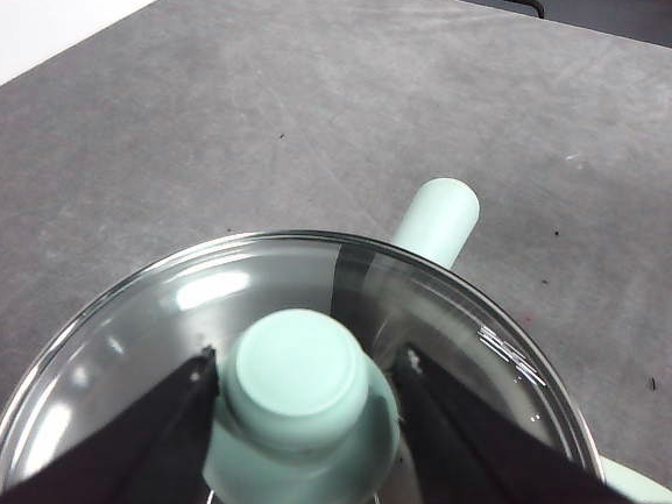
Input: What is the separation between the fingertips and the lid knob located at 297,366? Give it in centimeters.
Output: The lid knob located at 297,366 is 1.3 cm away.
